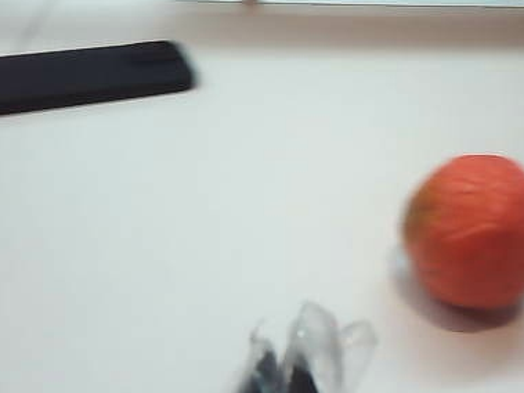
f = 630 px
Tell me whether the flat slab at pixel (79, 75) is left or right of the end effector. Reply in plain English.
Left.
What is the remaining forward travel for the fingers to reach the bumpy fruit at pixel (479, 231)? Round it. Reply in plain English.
Estimated 16cm.
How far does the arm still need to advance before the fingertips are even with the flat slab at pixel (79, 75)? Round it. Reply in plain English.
About 38cm along the axis.
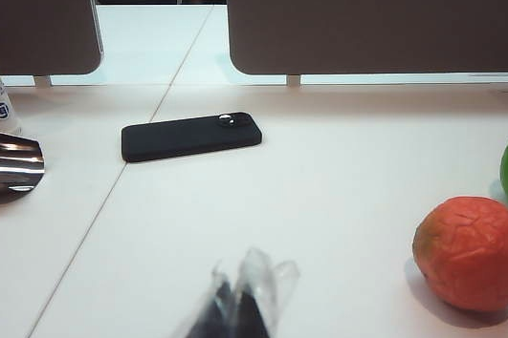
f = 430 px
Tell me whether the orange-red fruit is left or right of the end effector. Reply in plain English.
Right.
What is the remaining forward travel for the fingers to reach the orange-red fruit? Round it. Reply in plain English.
Estimated 13cm.
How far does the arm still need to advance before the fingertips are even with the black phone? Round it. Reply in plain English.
About 38cm along the axis.
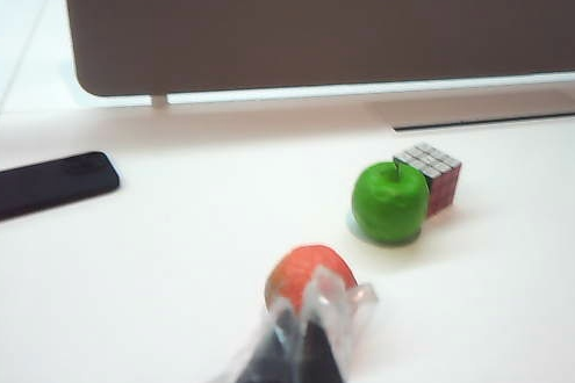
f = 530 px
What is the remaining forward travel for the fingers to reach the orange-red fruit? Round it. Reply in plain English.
Estimated 22cm.
